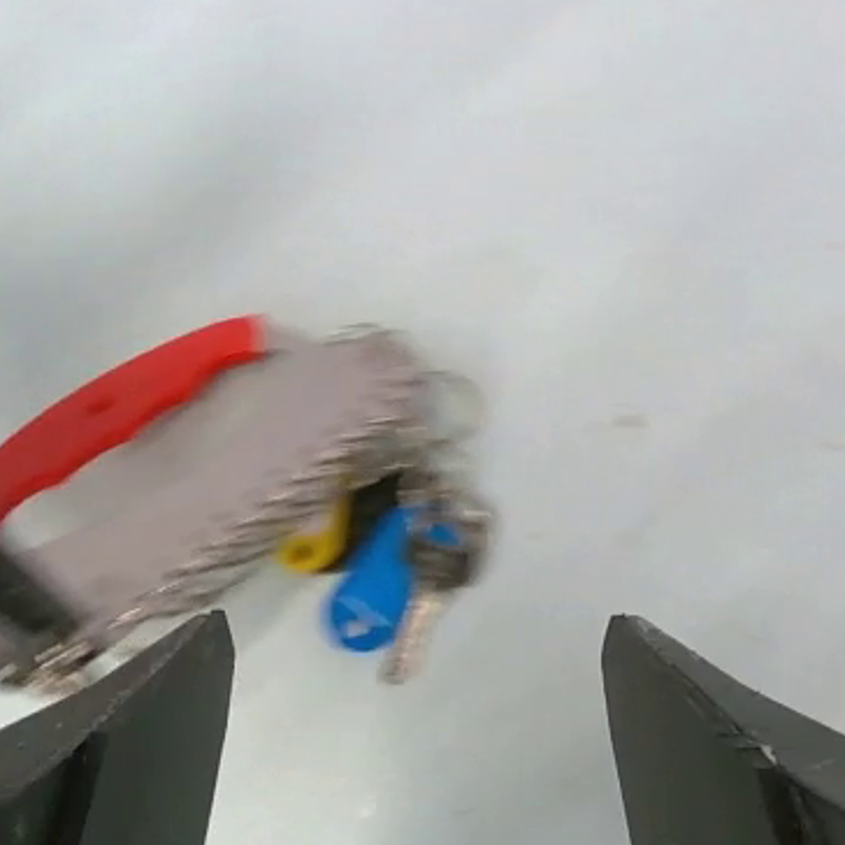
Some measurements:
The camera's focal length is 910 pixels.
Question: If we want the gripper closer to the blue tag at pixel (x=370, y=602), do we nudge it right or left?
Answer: left

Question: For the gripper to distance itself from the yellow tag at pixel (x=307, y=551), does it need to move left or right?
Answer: right

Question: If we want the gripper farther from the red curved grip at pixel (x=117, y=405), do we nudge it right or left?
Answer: right

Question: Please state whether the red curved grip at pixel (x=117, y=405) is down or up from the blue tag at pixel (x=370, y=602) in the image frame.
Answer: up

